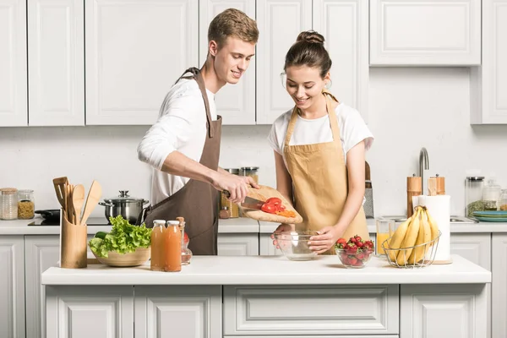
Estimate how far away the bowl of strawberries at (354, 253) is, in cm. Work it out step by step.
Edges: (334, 249), (374, 249)
Physical size ≈ 13.7 cm
Size in the image = 374 − 334 = 40 px
Focal length ≈ 710 px
Distance = focal length × physical size ÷ size in the image = 710 × 13.7 ÷ 40 = 243.2 cm
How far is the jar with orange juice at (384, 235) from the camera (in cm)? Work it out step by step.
Edges: (383, 217), (382, 254)
Physical size ≈ 13.8 cm
Size in the image = √((383 − 382)² + (254 − 217)²) = 37 px
Distance = focal length × physical size ÷ size in the image = 710 × 13.8 ÷ 37 = 264.8 cm
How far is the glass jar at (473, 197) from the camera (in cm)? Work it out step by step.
Edges: (471, 175), (471, 217)
Physical size ≈ 28.1 cm
Size in the image = 217 − 175 = 42 px
Distance = focal length × physical size ÷ size in the image = 710 × 28.1 ÷ 42 = 475.0 cm
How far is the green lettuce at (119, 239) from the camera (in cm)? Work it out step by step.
Edges: (88, 242), (151, 228)
Physical size ≈ 22.4 cm
Size in the image = √((151 − 88)² + (242 − 228)²) = 65 px
Distance = focal length × physical size ÷ size in the image = 710 × 22.4 ÷ 65 = 244.7 cm
